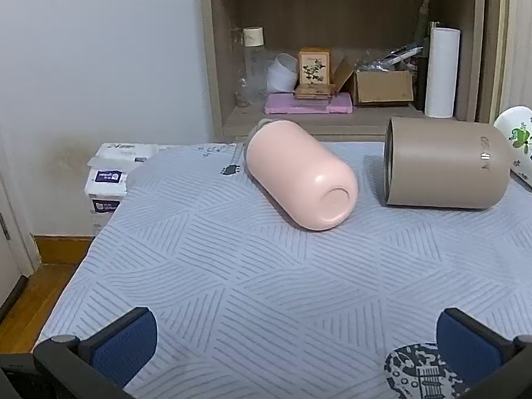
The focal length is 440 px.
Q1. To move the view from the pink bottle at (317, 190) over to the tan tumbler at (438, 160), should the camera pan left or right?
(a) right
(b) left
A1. a

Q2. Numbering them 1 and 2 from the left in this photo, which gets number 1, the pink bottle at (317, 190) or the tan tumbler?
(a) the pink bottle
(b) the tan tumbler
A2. a

